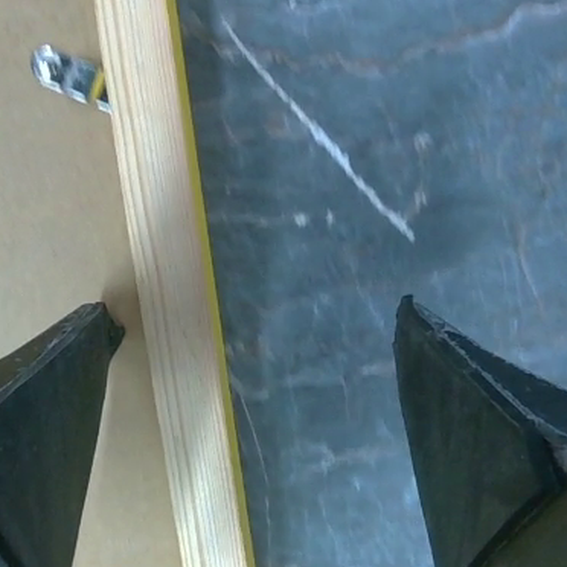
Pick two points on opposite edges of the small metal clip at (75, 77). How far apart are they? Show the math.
True size: about 1.9 cm
Endpoints: (32, 59), (105, 91)
Size in the image = sqrt((105 - 32)^2 + (91 - 59)^2) = 80 px
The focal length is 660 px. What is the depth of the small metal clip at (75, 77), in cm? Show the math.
Depth = focal length * true size / size in the image = 660 * 1.9 / 80 = 15.7 cm
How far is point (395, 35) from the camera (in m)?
0.156
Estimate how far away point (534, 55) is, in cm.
15.7
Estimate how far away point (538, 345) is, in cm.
16.7
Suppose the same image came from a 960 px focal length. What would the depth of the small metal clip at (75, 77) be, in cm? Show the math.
Depth = focal length * true size / size in the image = 960 * 1.9 / 80 = 22.8 cm
